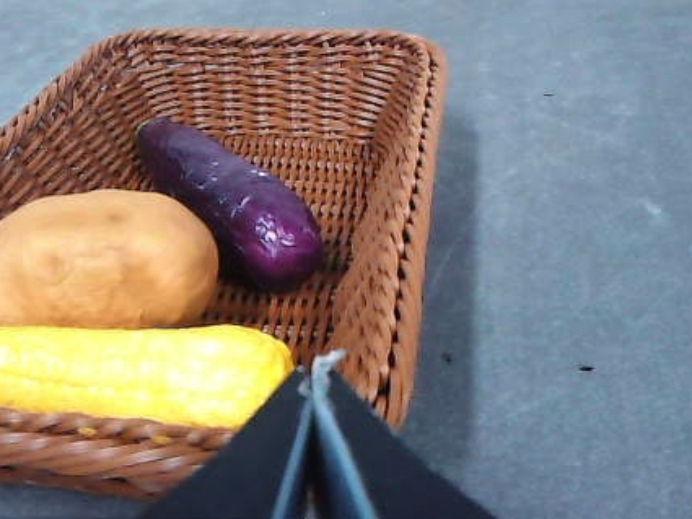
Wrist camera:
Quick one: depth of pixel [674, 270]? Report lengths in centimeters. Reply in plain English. Pixel [674, 270] lies at roughly 33.4cm from the camera.
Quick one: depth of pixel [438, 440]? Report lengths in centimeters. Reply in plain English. Pixel [438, 440] lies at roughly 26.5cm from the camera.
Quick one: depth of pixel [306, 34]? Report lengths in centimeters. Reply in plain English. Pixel [306, 34] lies at roughly 40.2cm from the camera.
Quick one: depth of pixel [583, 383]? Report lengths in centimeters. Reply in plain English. Pixel [583, 383] lies at roughly 28.4cm from the camera.
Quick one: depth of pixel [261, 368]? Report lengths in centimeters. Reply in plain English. Pixel [261, 368] lies at roughly 22.0cm from the camera.
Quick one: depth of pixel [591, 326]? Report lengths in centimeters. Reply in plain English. Pixel [591, 326] lies at roughly 30.8cm from the camera.
